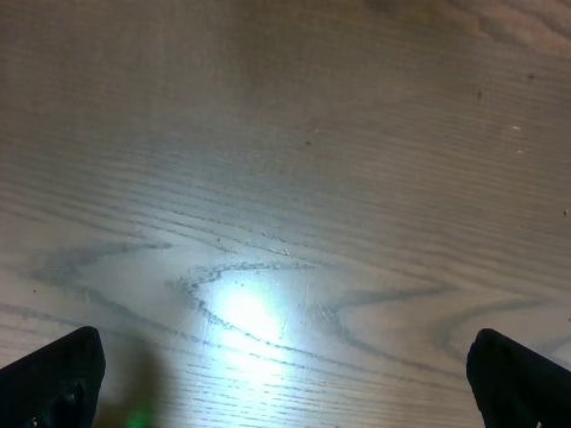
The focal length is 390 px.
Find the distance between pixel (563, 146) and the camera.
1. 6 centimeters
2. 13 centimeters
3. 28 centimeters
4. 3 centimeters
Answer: 3. 28 centimeters
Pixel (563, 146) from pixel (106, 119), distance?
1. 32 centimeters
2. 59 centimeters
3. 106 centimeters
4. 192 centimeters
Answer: 1. 32 centimeters
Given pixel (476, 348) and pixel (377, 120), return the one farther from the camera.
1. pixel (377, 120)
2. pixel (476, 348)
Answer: 1. pixel (377, 120)
